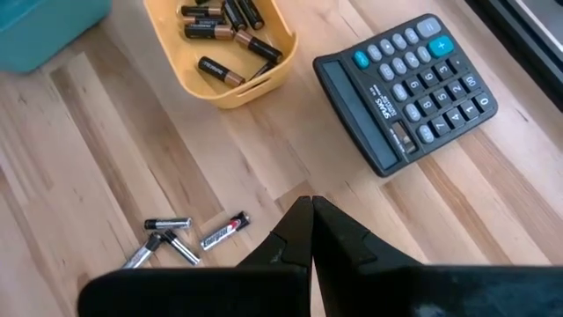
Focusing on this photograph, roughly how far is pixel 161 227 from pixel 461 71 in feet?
1.050

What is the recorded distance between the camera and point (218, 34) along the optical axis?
289 millimetres

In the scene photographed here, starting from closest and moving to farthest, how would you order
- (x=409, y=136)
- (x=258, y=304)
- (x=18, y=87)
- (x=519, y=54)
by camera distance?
(x=258, y=304)
(x=409, y=136)
(x=519, y=54)
(x=18, y=87)

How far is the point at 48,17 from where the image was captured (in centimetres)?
26.5

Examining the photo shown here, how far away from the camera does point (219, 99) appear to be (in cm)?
23.3

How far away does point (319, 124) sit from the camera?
0.930ft

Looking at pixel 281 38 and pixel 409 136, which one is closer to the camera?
pixel 409 136

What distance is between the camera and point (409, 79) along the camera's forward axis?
0.848ft

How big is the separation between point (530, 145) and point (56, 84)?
48.6 cm

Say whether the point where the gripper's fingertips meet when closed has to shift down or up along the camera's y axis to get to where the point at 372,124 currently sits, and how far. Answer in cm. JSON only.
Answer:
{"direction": "up", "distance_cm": 5.0}

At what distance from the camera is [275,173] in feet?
0.916

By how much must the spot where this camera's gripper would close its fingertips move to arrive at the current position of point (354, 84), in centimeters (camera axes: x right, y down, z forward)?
(5.0, -8.6, 14.4)

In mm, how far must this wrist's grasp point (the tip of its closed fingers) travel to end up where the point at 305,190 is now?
167

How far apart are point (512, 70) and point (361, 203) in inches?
7.91

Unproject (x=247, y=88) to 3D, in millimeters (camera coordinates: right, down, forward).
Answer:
(-32, -60, 240)

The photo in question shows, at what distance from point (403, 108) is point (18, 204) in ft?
1.282

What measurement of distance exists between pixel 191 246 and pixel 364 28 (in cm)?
28.0

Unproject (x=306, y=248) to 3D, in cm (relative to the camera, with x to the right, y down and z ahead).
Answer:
(0.5, 2.0, 6.5)

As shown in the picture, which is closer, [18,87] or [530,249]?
[530,249]

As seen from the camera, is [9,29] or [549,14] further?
[549,14]

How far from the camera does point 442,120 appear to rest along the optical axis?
0.252 m

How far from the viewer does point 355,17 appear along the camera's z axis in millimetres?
297

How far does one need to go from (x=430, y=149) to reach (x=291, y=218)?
0.688 feet

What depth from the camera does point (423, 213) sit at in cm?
26.6

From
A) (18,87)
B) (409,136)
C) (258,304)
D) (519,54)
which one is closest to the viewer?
(258,304)

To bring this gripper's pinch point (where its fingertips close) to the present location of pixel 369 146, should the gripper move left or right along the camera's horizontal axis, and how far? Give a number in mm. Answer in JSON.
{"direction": "right", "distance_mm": 60}

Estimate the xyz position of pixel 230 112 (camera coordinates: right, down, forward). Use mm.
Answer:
(-56, -49, 290)
